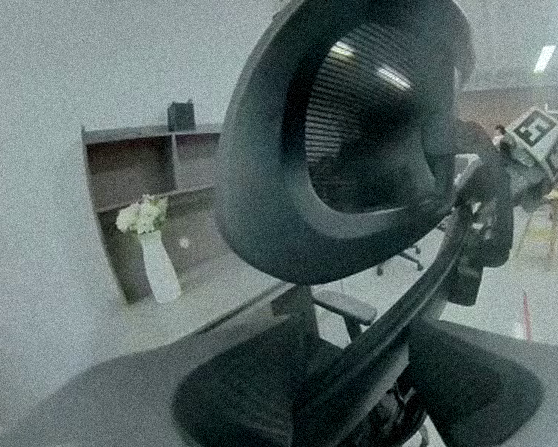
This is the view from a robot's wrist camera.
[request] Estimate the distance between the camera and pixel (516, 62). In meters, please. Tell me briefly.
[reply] About 2.02 m.
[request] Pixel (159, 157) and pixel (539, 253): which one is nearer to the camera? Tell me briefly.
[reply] Going with pixel (159, 157).
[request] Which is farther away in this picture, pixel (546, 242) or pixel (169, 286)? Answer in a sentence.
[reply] Pixel (546, 242) sits farther back.
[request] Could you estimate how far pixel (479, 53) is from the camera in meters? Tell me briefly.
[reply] 2.25 m from the camera.
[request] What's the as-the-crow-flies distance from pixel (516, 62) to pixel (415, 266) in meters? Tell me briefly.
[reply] approx 4.57 m
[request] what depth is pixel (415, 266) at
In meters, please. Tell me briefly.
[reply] About 1.92 m from the camera.
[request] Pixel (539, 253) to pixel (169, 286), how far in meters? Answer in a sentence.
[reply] It's about 3.13 m.
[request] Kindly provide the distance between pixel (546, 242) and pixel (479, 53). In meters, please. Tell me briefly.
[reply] Just about 3.48 m.
